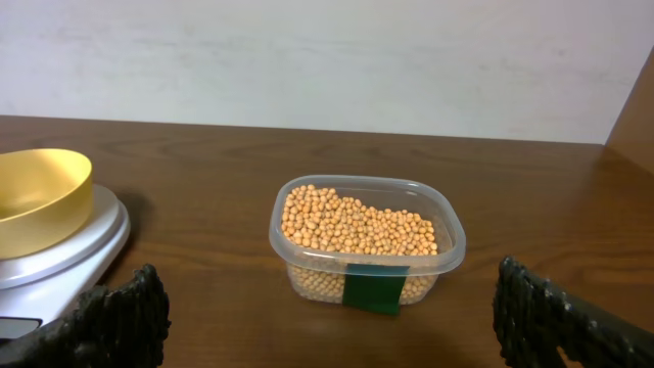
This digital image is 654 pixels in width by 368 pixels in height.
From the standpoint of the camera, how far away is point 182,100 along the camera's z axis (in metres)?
0.584

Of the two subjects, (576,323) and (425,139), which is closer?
(576,323)

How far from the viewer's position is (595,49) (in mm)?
587

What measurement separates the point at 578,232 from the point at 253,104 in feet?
1.719

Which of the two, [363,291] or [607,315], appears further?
[363,291]

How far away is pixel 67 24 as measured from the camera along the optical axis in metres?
0.511

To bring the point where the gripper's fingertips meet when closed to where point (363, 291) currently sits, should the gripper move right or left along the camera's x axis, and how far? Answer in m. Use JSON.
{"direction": "right", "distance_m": 0.032}

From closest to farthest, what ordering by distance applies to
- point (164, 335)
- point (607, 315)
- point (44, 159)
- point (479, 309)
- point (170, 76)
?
point (607, 315) → point (164, 335) → point (479, 309) → point (44, 159) → point (170, 76)

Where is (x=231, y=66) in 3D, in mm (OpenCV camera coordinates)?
(-156, -195, 560)

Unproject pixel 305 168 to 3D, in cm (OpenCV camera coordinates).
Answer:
(-2.8, -2.1, 50.0)

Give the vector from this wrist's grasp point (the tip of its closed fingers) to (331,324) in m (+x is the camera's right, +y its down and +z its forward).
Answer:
(0.007, 0.083, 0.179)

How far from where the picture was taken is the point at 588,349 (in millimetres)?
64

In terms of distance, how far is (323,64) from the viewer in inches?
22.44

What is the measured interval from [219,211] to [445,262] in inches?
10.35

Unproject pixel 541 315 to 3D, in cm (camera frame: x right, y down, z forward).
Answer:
(5.1, 3.1, 7.7)

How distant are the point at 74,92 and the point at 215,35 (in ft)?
0.881

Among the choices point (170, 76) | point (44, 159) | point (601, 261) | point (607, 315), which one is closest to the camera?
point (607, 315)

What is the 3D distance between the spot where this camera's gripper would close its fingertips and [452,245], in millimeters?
204

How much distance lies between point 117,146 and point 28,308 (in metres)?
0.330

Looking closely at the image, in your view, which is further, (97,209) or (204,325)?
(97,209)

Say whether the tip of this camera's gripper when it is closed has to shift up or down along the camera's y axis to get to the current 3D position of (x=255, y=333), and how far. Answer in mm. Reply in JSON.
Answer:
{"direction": "down", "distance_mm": 86}

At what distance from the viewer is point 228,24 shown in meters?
0.526

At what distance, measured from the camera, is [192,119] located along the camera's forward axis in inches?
23.71

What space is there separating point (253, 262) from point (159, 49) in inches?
16.28

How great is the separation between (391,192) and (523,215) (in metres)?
0.224

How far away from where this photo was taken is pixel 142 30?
522 mm

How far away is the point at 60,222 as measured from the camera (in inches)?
10.50
